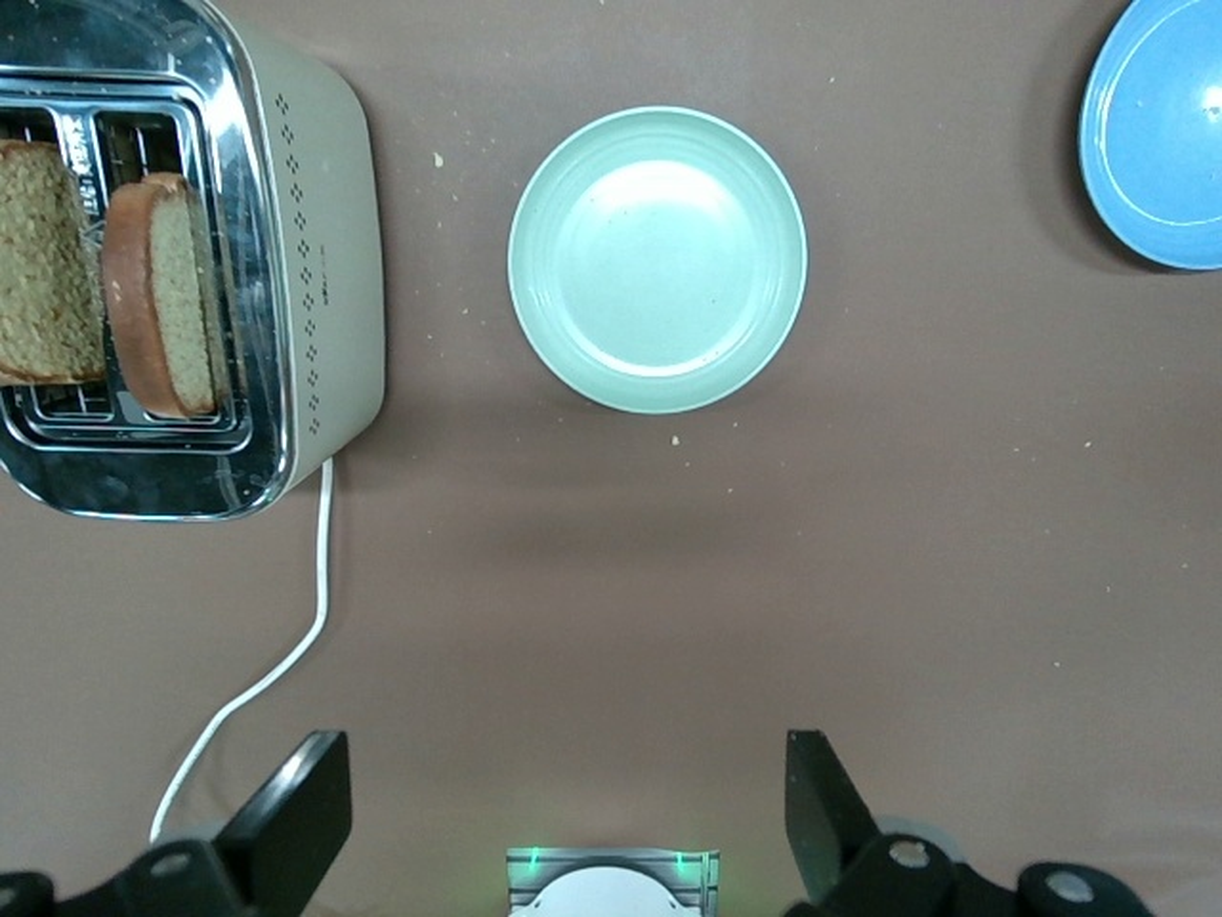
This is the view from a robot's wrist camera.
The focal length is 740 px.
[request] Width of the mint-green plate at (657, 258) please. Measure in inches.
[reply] 7.9 in
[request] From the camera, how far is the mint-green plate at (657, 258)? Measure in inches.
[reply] 20.0 in
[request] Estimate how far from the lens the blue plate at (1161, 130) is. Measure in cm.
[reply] 47.7 cm
